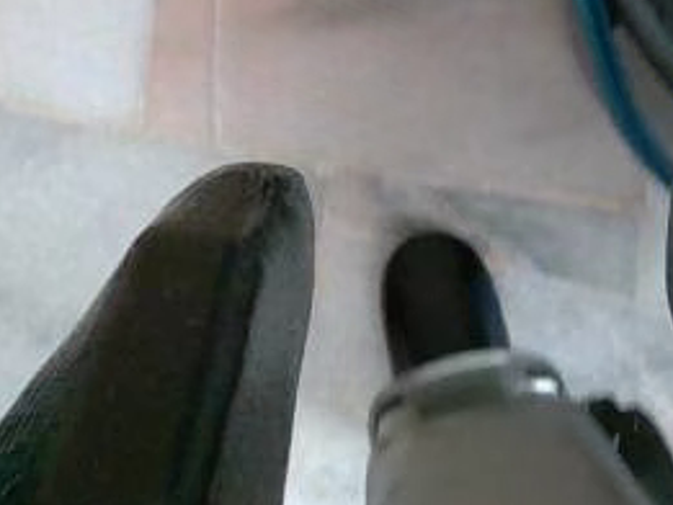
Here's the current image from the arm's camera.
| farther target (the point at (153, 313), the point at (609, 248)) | point at (609, 248) |
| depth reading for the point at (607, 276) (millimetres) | 621 |
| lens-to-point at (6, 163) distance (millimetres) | 660 |
